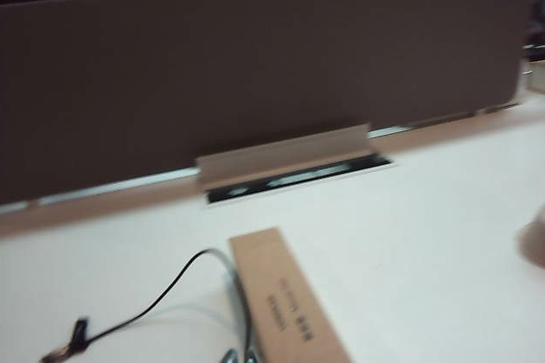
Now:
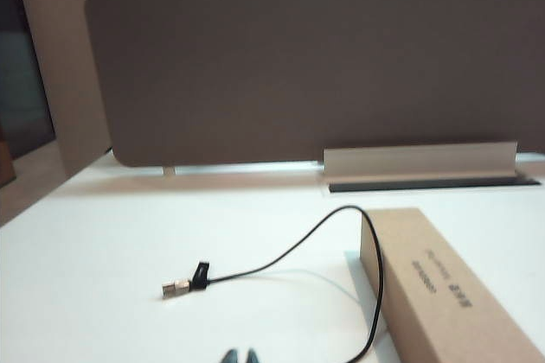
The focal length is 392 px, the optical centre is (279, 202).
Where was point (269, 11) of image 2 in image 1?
[107, 26]
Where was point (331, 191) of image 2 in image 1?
[208, 201]
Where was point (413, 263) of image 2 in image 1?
[268, 298]
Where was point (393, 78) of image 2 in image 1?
[250, 79]
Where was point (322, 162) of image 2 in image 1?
[198, 167]
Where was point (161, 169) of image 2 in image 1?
[25, 202]
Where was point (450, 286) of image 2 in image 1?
[297, 319]
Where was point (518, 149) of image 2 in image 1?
[371, 129]
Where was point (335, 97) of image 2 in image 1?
[197, 104]
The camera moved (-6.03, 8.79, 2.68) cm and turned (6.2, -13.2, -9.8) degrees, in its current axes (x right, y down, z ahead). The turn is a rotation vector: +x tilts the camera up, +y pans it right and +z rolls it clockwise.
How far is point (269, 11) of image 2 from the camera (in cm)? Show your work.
In image 1: (107, 26)
Lens distortion: small
With the camera's turn undone = (107, 26) rotated by (-6.2, 13.2, 9.8) degrees = (236, 67)
Parallax in y = 67 - 11 = 56 px
Pixels from centre = 67 - 202 = -135 px
Depth = (focal length × move down - pixels from centre × move ahead) / parallax = (392 × 8.79 - (-135) × 2.68) / 56 = (3445.68 - (-361.8)) / 56 = 3807.48 / 56 = 68.0 cm
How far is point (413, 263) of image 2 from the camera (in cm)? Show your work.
In image 1: (268, 298)
Lens distortion: small
With the camera's turn undone = (268, 298) rotated by (-6.2, 13.2, 9.8) degrees = (339, 351)
Parallax in y = 351 - 263 = 88 px
Pixels from centre = 351 - 202 = 149 px
Depth = (focal length × move down - pixels from centre × move ahead) / parallax = (392 × 8.79 - 149 × 2.68) / 88 = (3445.68 - 399.32) / 88 = 3046.36 / 88 = 34.6 cm
